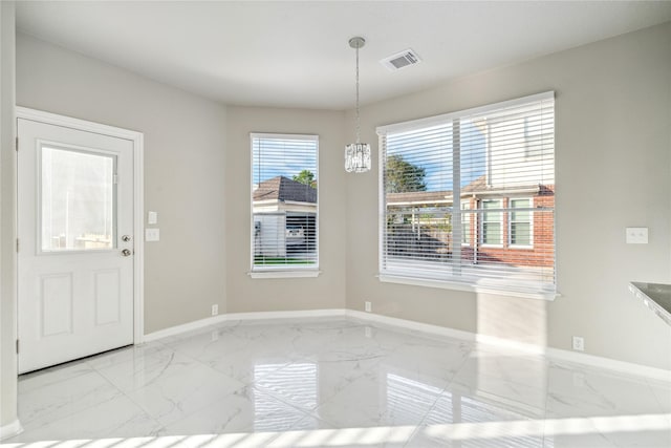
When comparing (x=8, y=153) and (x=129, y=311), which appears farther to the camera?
(x=129, y=311)

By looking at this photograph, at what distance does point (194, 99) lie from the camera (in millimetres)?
3973

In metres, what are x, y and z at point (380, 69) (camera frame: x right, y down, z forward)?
(0.44, -1.51, 3.34)

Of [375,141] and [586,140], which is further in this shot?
[375,141]

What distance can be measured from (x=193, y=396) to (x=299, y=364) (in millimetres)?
891

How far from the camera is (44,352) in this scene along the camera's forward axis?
2.82 meters

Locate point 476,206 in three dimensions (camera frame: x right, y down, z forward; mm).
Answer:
(1463, -185, 3533)

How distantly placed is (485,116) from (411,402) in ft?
9.06

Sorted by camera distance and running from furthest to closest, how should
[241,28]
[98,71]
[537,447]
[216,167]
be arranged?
1. [216,167]
2. [98,71]
3. [241,28]
4. [537,447]

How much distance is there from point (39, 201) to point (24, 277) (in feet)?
2.00

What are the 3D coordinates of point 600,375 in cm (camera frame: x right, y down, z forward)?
(210, 120, 270)

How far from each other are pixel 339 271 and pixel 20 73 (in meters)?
3.61

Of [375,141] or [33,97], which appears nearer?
[33,97]

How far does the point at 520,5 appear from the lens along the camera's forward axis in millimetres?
2375

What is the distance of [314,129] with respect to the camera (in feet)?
14.6

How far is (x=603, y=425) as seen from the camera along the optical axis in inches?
80.4

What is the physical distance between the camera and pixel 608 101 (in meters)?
2.81

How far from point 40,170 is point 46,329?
1.32 meters

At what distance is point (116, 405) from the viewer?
2.30m

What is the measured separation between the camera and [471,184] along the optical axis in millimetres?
3570

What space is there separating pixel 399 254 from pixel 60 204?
11.2 ft

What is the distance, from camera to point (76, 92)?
9.87 feet

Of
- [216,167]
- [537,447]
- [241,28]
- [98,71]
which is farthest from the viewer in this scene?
[216,167]
